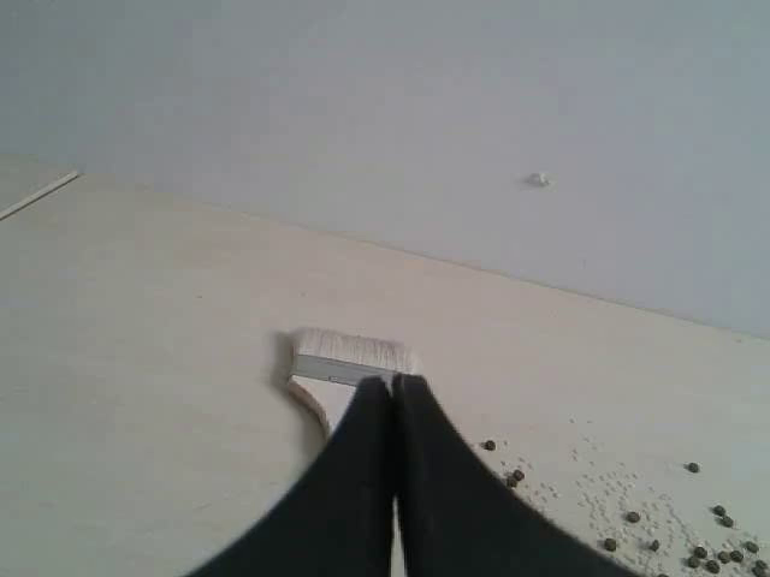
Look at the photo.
(1) quick check: the paint brush near (350,356) left or right of the tool tip
Solution: Left
(2) After going 20 centimetres forward, am I still short of the paint brush near (350,356)?
Solution: Yes
